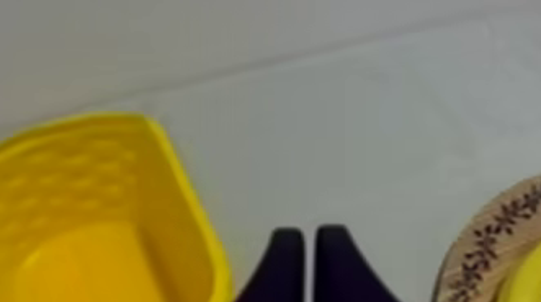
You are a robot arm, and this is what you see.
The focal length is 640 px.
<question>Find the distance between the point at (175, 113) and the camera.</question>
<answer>Maybe 66.6 centimetres.</answer>
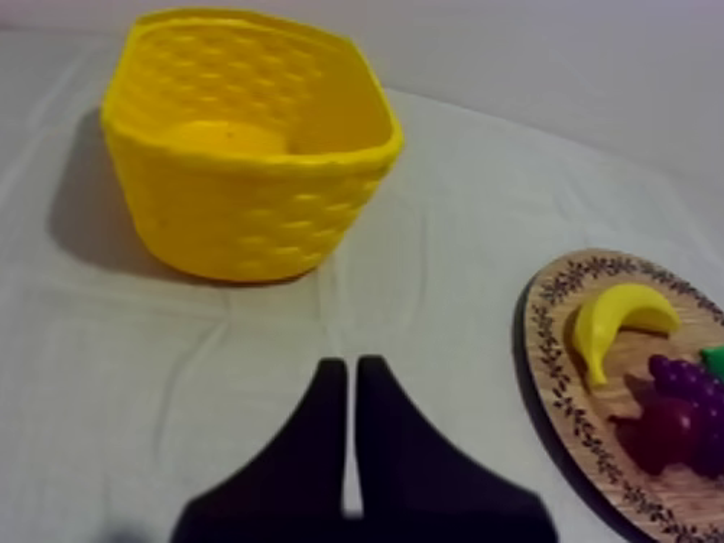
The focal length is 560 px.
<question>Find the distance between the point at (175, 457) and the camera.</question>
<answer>Maybe 27.1 centimetres.</answer>
